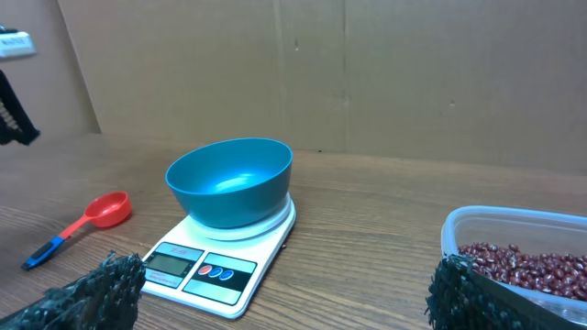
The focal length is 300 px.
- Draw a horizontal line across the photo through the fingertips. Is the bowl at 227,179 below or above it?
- above
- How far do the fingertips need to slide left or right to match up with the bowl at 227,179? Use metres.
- 0.10 m to the left
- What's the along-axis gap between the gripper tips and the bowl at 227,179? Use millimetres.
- 345 mm
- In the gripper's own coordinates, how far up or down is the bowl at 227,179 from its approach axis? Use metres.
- 0.15 m down
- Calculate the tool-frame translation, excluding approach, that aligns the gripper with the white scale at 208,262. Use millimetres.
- 97 mm to the left and 178 mm down
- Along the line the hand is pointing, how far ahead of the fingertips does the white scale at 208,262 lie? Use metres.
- 0.19 m
